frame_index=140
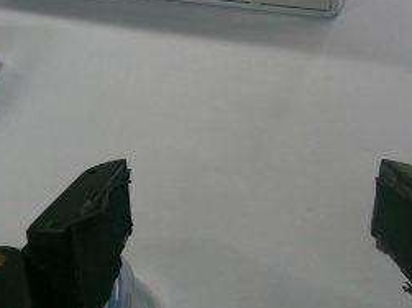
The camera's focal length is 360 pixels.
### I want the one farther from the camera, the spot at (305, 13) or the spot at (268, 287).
The spot at (305, 13)

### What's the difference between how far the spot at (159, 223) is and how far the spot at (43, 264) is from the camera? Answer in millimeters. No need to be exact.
About 121 millimeters

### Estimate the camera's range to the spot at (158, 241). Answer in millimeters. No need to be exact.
About 182 millimeters

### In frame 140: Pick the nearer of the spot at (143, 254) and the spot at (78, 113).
The spot at (143, 254)

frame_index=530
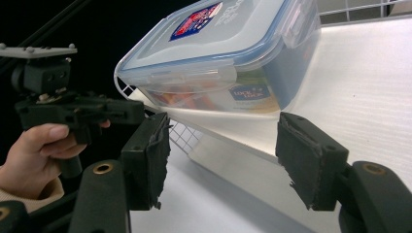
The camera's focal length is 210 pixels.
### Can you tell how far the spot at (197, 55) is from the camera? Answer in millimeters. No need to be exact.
About 161 millimeters

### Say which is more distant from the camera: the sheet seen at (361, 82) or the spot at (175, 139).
The spot at (175, 139)

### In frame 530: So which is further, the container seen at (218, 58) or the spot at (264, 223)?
The spot at (264, 223)

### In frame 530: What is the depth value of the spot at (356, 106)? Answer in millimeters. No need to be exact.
About 143 millimeters

